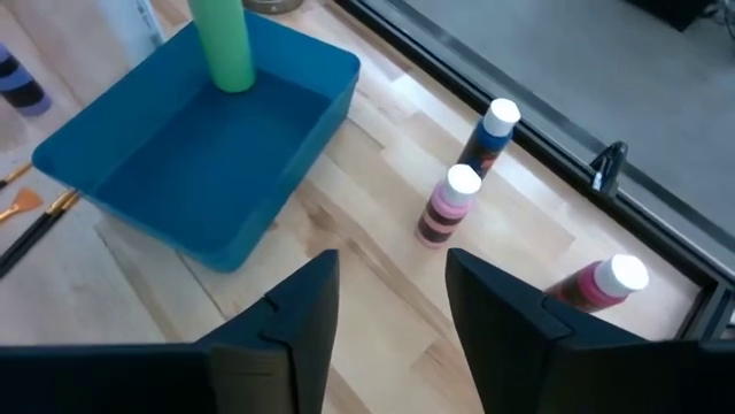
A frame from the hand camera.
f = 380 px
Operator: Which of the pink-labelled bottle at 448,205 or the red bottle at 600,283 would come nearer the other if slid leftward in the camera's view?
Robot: the red bottle
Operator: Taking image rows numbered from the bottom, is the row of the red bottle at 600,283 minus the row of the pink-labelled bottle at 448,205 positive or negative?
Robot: negative
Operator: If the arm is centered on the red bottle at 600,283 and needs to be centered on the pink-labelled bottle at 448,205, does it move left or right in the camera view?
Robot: left
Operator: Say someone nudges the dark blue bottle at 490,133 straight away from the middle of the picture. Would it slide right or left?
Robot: right
